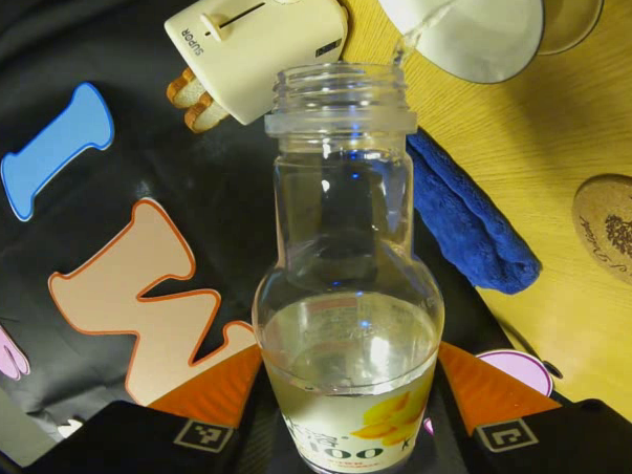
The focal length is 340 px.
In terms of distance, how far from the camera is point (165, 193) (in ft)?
1.67

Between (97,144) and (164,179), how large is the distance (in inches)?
6.76

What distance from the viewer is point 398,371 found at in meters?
0.09

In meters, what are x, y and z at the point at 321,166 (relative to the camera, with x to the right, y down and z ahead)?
(0.001, -0.019, 0.079)

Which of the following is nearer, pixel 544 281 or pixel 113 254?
pixel 544 281

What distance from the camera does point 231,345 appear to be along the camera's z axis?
1.652ft

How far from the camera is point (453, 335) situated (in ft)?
1.77

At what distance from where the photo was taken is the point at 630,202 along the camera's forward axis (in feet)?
0.43

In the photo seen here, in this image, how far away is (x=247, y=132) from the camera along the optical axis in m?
0.51

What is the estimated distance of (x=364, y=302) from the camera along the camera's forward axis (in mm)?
86

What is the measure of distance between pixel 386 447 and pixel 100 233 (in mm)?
587

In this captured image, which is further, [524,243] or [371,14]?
[524,243]

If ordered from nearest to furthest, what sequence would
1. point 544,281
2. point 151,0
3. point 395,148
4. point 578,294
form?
point 395,148 < point 578,294 < point 544,281 < point 151,0

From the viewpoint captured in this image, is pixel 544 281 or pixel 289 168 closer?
pixel 289 168

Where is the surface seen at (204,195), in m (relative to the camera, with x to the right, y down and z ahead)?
(-0.178, -0.071, 0.509)

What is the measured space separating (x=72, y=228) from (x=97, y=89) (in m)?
0.30

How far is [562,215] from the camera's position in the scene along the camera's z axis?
21.3 centimetres

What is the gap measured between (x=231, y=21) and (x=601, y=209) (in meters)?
0.35

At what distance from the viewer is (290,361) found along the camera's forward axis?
0.301ft

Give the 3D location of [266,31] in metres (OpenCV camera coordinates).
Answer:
(-0.051, -0.207, 0.249)

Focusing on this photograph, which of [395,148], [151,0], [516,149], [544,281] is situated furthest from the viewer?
[151,0]

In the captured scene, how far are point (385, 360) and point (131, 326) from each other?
0.55m

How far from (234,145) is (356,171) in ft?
1.56
